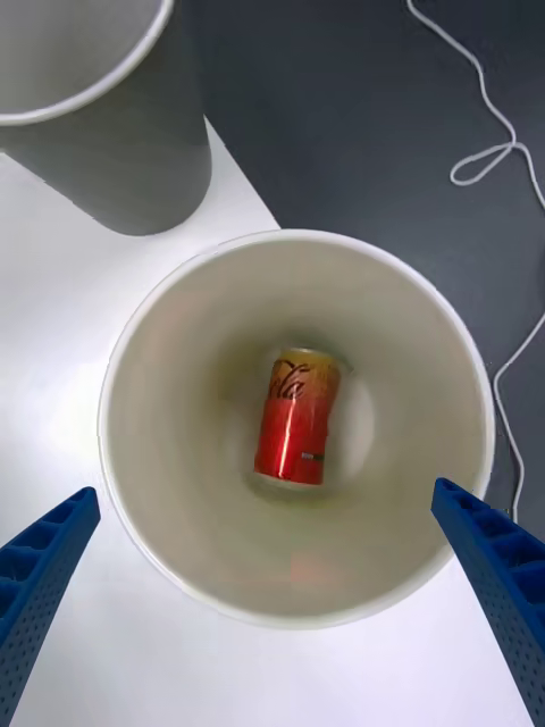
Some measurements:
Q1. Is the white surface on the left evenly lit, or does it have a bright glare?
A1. It has a bright glare

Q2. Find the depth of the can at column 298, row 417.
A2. approx. 381 mm

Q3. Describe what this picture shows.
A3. The camera looks down into a round, pale container with a small red and gold soda can lying at the bottom. Another gray container stands on the white surface beside it, and a white cord runs across a dark area. Two blue gripper fingers reach in from the lower left and right edges.

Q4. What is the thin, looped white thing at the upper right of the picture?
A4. A white cord

